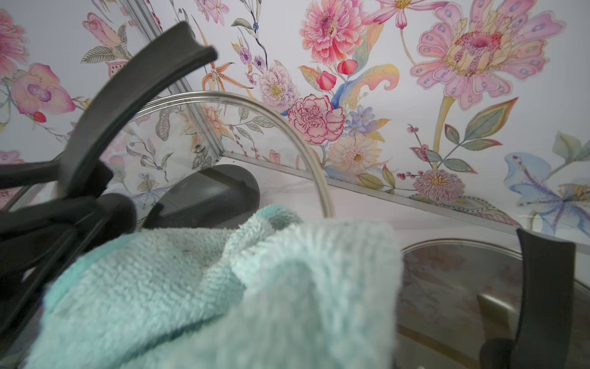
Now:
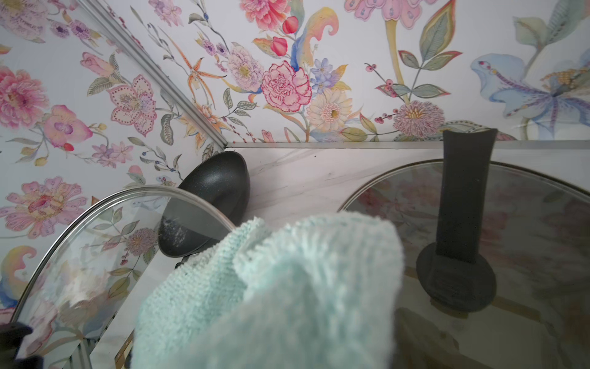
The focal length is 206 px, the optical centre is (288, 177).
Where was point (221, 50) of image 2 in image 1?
[259, 63]
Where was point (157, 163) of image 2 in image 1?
[144, 158]
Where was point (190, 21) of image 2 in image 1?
[234, 24]
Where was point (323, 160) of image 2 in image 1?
[338, 200]
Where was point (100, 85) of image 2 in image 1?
[100, 54]
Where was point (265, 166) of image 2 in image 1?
[270, 190]
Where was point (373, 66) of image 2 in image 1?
[415, 129]
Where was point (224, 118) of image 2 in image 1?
[231, 126]
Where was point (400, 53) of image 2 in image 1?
[446, 126]
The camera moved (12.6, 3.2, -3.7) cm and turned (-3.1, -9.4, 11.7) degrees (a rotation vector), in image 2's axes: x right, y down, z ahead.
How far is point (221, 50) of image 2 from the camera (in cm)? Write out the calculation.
Match in image 1: (259, 63)
Lens distortion: small, but non-square pixels can throw off triangulation
Depth ≈ 51.6 cm
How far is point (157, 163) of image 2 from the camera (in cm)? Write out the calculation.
Match in image 1: (144, 158)
Lens distortion: small
Corrected for the turn = (144, 158) rotated by (3.1, 9.4, -11.7) degrees = (187, 173)
Disparity in x = 187 - 157 = 30 px
Pixels from centre = 187 - 288 = -101 px
Depth = (focal length * move right - pixels from centre * move ahead) / disparity = (206 * 12.6 - (-101) * (-3.7)) / 30 = (2595.6 - 373.7) / 30 = 2221.9 / 30 = 74.1 cm
